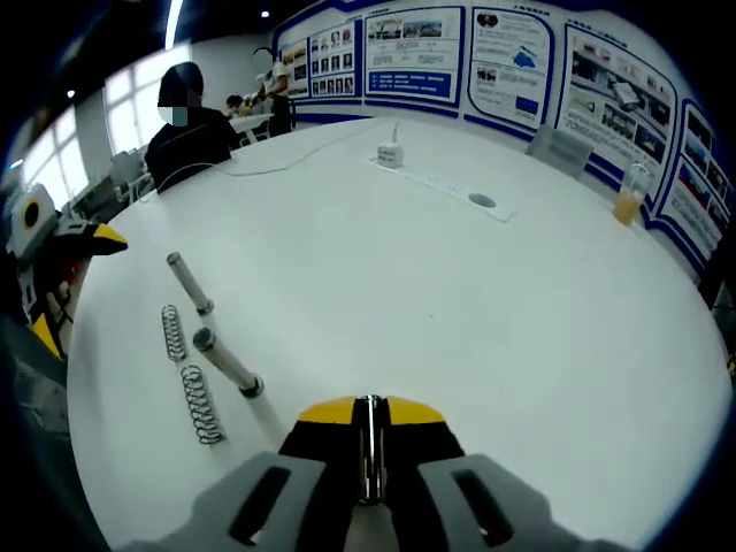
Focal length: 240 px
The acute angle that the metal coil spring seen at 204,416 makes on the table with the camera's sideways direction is 53°.
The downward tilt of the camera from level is 44°.
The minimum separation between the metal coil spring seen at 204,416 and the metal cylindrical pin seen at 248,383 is 2 cm.
